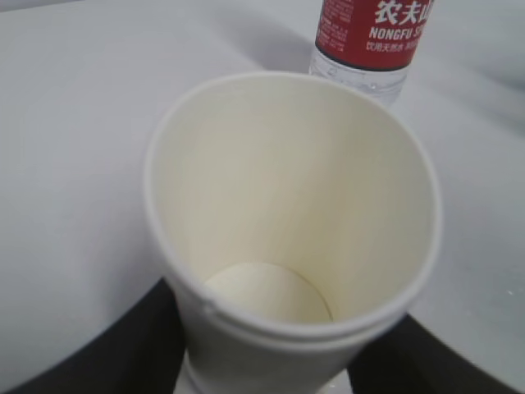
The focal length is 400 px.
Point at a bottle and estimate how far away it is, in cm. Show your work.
Position in the image: (367, 38)
Endpoints: (320, 19), (412, 54)
Span in the image = sqrt((412 - 320)**2 + (54 - 19)**2) = 98 px
Real span ~ 4.9 cm
Depth = focal length * real span / span in the image = 400 * 4.9 / 98 = 20.0 cm
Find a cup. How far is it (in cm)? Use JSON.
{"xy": [290, 192], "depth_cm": 12.7}
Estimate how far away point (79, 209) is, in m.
0.18
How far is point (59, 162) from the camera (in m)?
0.20
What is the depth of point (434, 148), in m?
0.24
